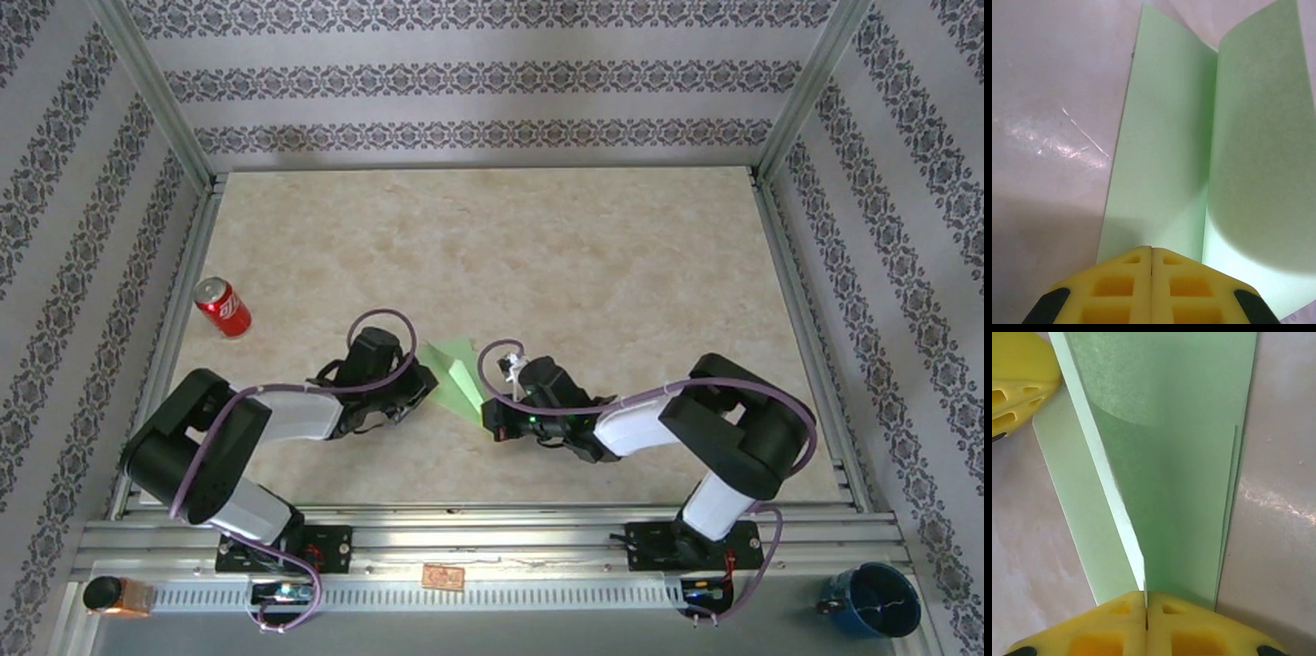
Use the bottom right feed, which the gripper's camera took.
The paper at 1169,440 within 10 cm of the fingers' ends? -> yes
